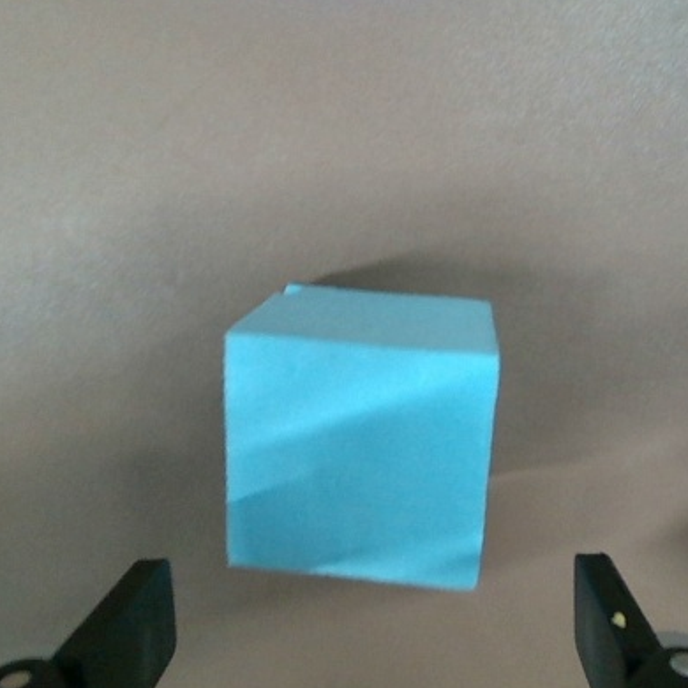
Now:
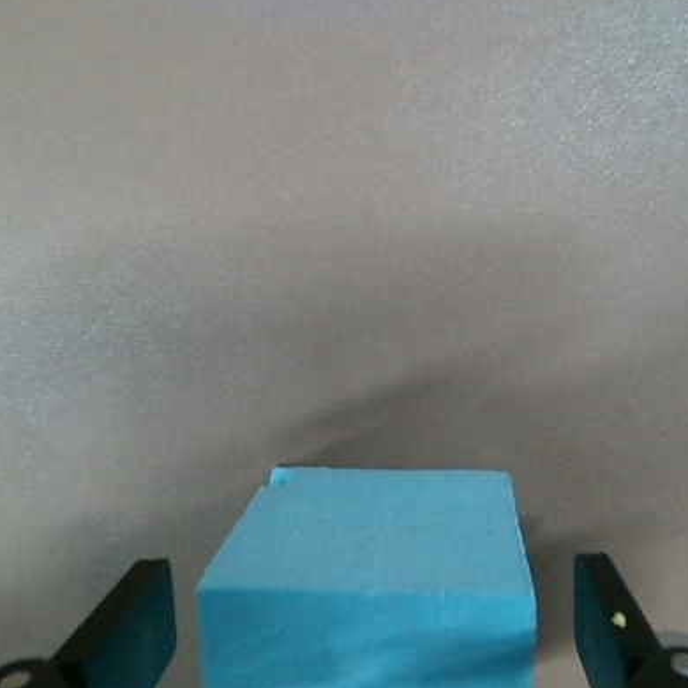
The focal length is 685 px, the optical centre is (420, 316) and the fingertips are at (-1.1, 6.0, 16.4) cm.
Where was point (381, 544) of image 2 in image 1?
[379, 327]
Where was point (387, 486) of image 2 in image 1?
[385, 300]
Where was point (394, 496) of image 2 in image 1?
[390, 306]
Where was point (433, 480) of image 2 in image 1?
[424, 301]
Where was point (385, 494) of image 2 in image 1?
[383, 305]
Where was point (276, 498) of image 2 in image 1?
[290, 300]
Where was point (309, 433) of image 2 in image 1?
[319, 261]
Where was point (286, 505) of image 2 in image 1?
[299, 304]
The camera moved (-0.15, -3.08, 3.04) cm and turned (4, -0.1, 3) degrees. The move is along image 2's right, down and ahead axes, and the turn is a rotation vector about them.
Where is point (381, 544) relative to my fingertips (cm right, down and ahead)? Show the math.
In image 1: (379, 327)
Lens distortion: small
With the camera's turn undone = (379, 327) rotated by (-4, 0.1, -3) degrees = (382, 377)
Shift in y = 377 - 544 = -167 px
Pixels from centre = 377 - 316 = 61 px
Depth = (focal length * move down - pixels from centre * move ahead) / shift = (685 * (-3.08) - 61 * 3.04) / (-167) = (-2109.8 - 185.44) / (-167) = -2295.24 / (-167) = 13.7 cm
Right of the camera = (x - centre x) * depth / focal length = (381 - 420) * 13.7 / 685 = -0.8 cm
Down from the camera = (y - centre y) * depth / focal length = (544 - 316) * 13.7 / 685 = 4.6 cm
From the fingertips = (right, down, depth) - fingertips = (-0.8, 4.6, 13.7) - (-1.1, 6.0, 16.4) = (0.3, -1.4, -2.7) cm
Is that point where the fingertips would close? maybe
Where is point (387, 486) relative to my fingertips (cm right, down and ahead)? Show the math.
In image 1: (385, 300)
Lens distortion: small
With the camera's turn undone = (385, 300) rotated by (-4, 0.1, -3) degrees = (387, 350)
Shift in y = 350 - 486 = -136 px
Pixels from centre = 350 - 316 = 34 px
Depth = (focal length * move down - pixels from centre * move ahead) / shift = (685 * (-3.08) - 34 * 3.04) / (-136) = (-2109.8 - 103.36) / (-136) = -2213.16 / (-136) = 16.3 cm
Right of the camera = (x - centre x) * depth / focal length = (387 - 420) * 16.3 / 685 = -0.8 cm
Down from the camera = (y - centre y) * depth / focal length = (486 - 316) * 16.3 / 685 = 4.0 cm
From the fingertips = (right, down, depth) - fingertips = (-0.8, 4.0, 16.3) - (-1.1, 6.0, 16.4) = (0.3, -2.0, -0.1) cm
Is that point where the fingertips would close? no
